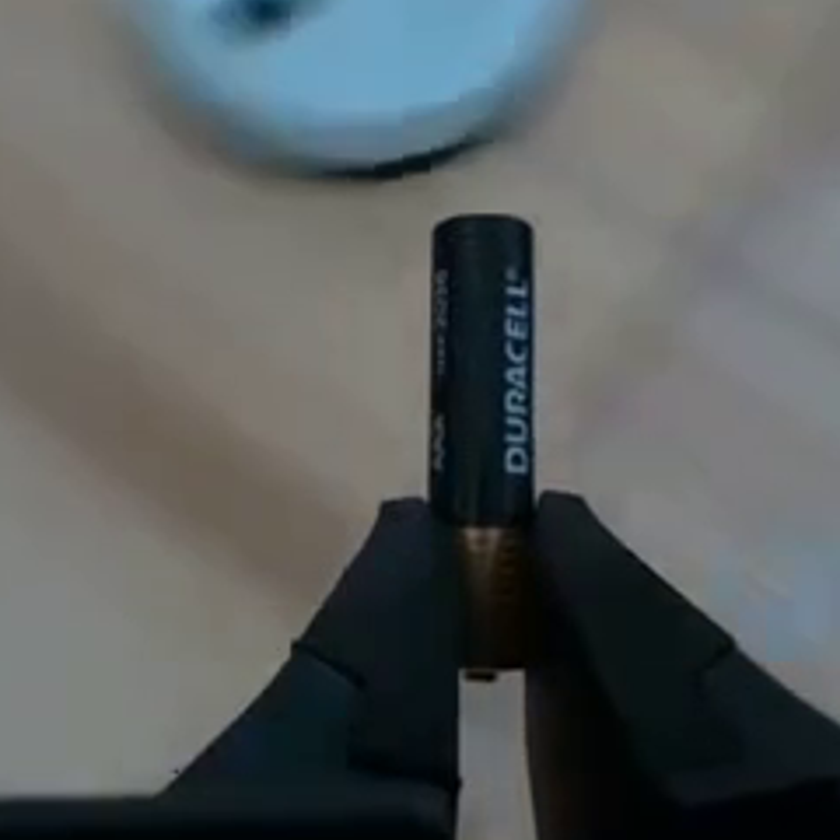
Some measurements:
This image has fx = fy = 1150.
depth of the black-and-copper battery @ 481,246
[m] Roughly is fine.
0.11 m
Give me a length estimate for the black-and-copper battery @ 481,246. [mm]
43 mm
